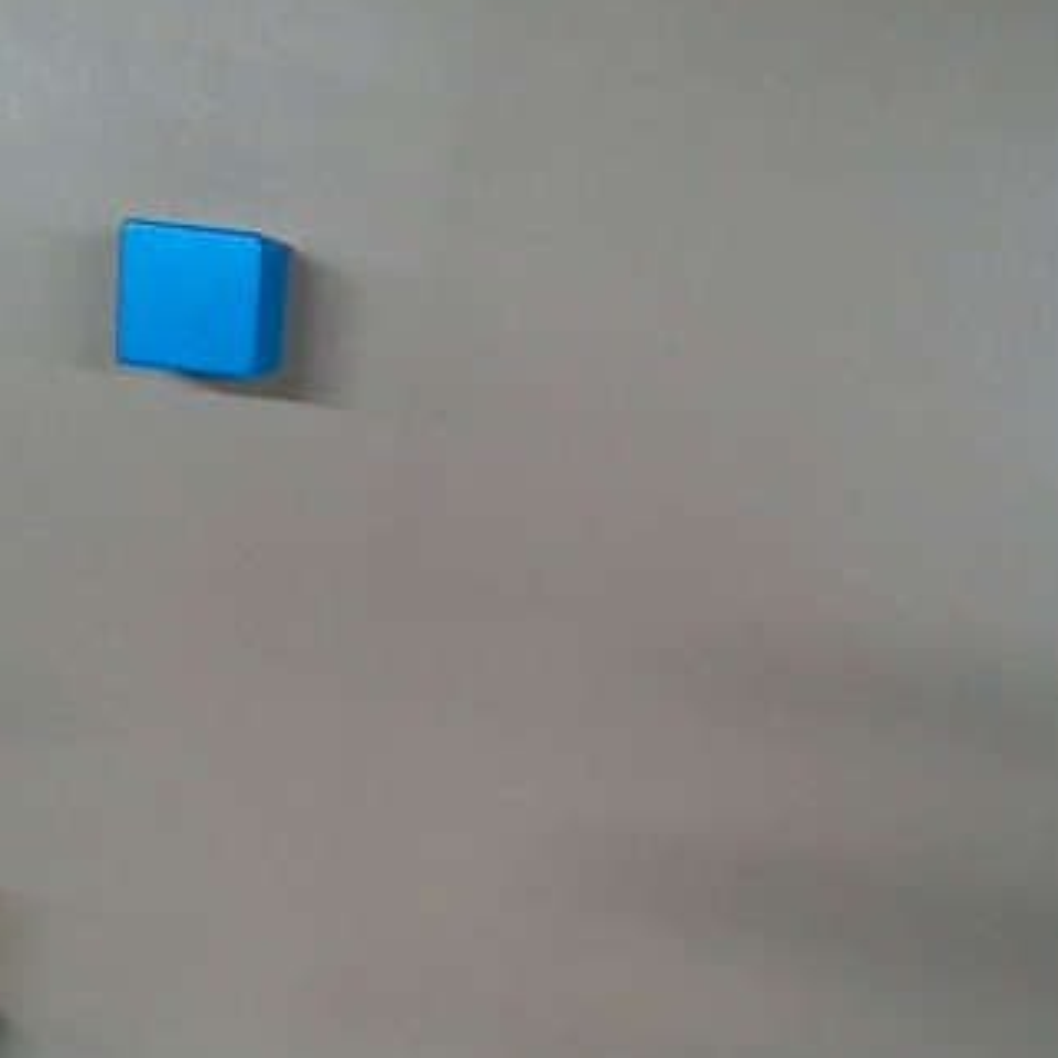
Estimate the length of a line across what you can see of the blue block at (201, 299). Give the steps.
Real size ≈ 5.1 cm
Opposite edges: (194, 376), (209, 225)
Size in pixels = √((209 − 194)² + (376 − 225)²) = 152 px
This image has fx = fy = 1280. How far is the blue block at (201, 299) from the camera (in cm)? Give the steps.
Distance from the camera = focal length × real size ÷ size in pixels = 1280 × 5.1 ÷ 152 = 42.9 cm
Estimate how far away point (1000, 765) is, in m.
0.526
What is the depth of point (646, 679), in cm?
52.2
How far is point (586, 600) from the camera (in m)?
0.514
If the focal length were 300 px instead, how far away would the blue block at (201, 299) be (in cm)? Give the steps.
Distance from the camera = focal length × real size ÷ size in pixels = 300 × 5.1 ÷ 152 = 10.1 cm
